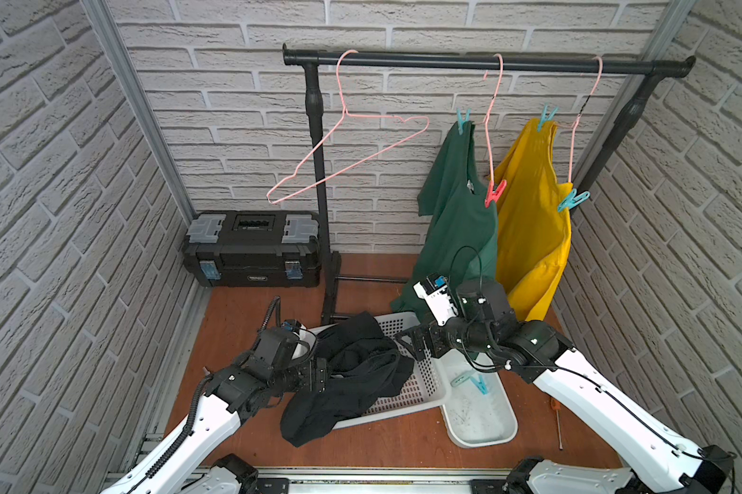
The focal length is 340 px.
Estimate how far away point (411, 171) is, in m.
1.032
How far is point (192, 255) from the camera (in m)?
1.000
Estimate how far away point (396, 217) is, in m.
1.157
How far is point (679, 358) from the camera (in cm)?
71.2
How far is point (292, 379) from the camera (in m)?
0.659
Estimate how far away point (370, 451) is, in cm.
82.0
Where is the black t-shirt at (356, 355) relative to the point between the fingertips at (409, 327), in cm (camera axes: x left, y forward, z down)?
11.2, 16.3, 9.0
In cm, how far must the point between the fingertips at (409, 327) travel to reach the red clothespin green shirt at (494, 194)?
30.6
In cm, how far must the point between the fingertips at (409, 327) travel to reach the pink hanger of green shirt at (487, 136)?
39.1
